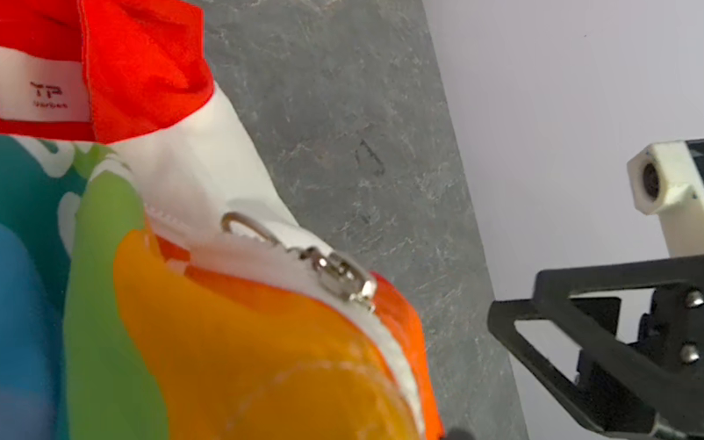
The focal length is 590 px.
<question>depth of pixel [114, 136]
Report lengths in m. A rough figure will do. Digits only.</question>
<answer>0.27</answer>
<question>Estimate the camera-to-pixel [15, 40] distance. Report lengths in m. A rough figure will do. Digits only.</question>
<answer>0.26</answer>
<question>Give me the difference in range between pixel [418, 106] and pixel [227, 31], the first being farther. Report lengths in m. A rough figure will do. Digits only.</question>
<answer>0.25</answer>
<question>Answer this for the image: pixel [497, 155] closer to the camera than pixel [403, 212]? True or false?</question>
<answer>false</answer>
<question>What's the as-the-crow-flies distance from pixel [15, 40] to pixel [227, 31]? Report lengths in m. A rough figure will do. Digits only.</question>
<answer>0.19</answer>
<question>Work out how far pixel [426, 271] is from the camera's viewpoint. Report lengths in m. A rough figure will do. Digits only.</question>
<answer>0.60</answer>
